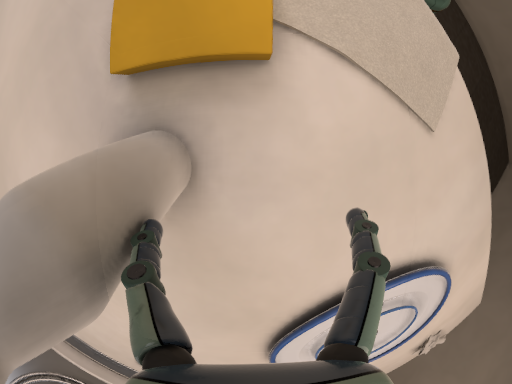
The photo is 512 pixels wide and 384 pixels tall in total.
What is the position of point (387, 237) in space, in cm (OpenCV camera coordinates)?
(16.8, 5.8, 21.9)

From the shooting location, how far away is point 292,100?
0.517 feet

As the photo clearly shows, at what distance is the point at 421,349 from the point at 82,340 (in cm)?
135.8

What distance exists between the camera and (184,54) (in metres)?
0.114

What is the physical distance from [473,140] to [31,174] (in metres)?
0.653

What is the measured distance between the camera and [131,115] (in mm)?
157

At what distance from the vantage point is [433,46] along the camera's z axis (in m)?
0.121

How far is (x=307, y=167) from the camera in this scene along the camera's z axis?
18.1 centimetres

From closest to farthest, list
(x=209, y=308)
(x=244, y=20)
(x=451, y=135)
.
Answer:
(x=244, y=20) → (x=451, y=135) → (x=209, y=308)

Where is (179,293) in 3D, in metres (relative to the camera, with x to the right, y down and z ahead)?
(-0.108, 0.143, 0.248)

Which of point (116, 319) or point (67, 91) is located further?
point (116, 319)

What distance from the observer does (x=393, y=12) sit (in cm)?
11.2

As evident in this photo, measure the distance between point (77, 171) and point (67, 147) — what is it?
0.185 metres

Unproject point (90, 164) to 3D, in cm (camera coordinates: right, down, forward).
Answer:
(-7.4, -1.2, 6.9)

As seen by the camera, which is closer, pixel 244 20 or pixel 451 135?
pixel 244 20

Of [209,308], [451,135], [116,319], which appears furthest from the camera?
[116,319]

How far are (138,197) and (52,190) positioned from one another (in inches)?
1.73

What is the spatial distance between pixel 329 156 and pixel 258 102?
0.080 metres

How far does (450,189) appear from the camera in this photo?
195 millimetres

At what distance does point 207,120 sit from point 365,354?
6.95 inches

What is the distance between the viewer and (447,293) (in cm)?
26.7

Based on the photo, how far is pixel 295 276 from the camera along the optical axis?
23.6 centimetres
